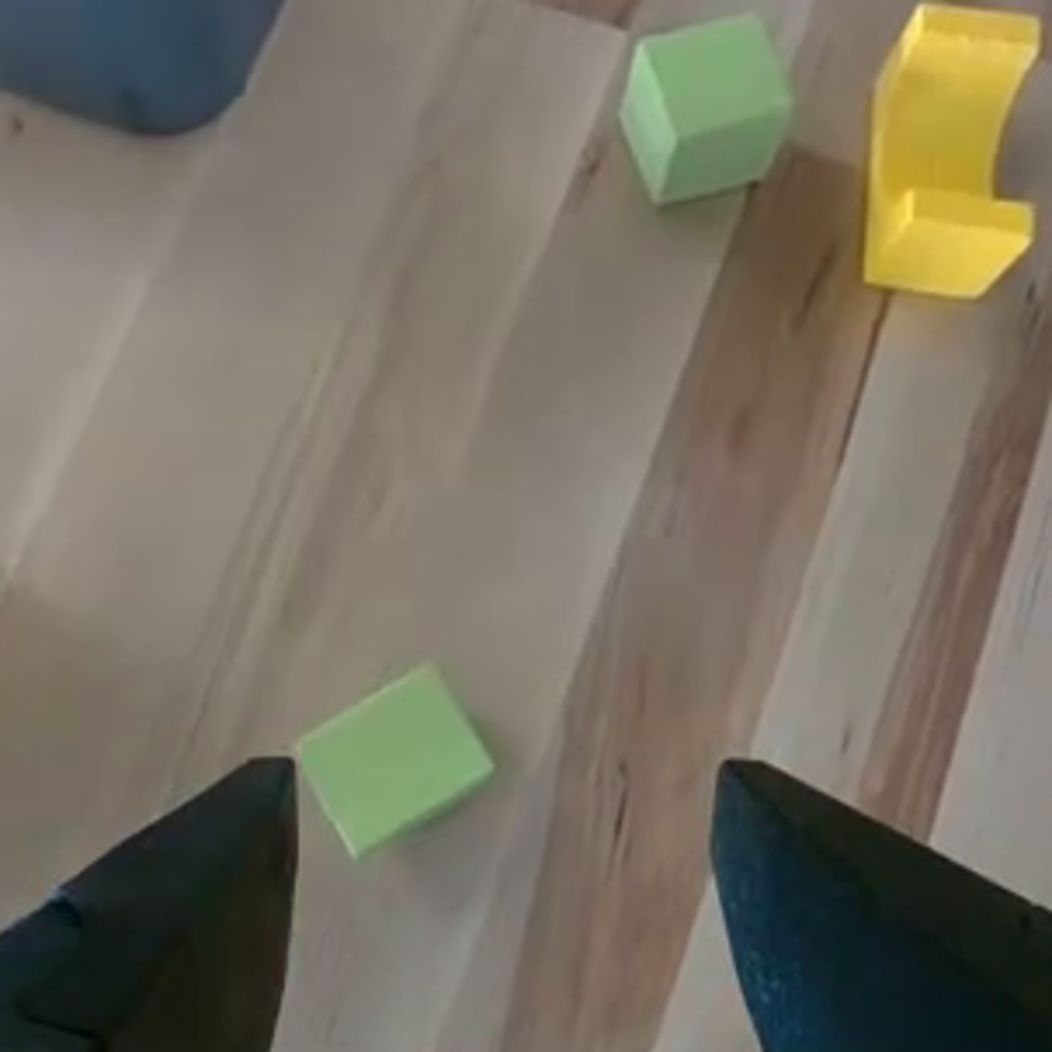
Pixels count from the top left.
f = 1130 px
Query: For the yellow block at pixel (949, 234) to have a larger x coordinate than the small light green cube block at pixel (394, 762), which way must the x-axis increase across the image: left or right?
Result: Right
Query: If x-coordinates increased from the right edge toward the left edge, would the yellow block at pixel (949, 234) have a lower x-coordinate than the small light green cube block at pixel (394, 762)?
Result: Yes
